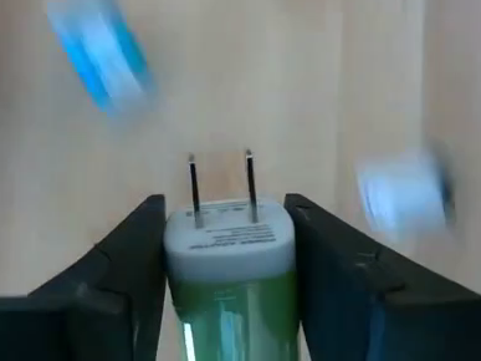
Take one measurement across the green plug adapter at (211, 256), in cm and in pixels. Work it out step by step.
Real size ≈ 2.6 cm
Opposite edges: (166, 258), (295, 254)
Apparent size = √((295 − 166)² + (258 − 254)²) = 129 px
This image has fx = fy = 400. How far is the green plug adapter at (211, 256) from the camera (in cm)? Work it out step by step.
Depth = focal length × real size ÷ apparent size = 400 × 2.6 ÷ 129 = 8.1 cm
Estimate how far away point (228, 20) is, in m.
0.208
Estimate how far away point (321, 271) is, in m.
0.079
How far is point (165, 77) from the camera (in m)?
0.207
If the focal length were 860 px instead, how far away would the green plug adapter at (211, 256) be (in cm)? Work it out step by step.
Depth = focal length × real size ÷ apparent size = 860 × 2.6 ÷ 129 = 17.3 cm
